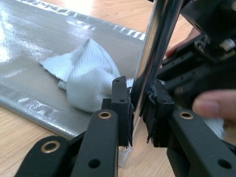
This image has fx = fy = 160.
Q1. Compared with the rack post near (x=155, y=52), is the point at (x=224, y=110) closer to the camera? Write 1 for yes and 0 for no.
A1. 0

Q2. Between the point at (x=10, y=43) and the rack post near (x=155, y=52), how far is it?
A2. 259mm

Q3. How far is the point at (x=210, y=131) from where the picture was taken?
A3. 63mm

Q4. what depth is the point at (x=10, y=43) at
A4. 249mm

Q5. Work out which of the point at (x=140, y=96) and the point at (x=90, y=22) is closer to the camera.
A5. the point at (x=140, y=96)

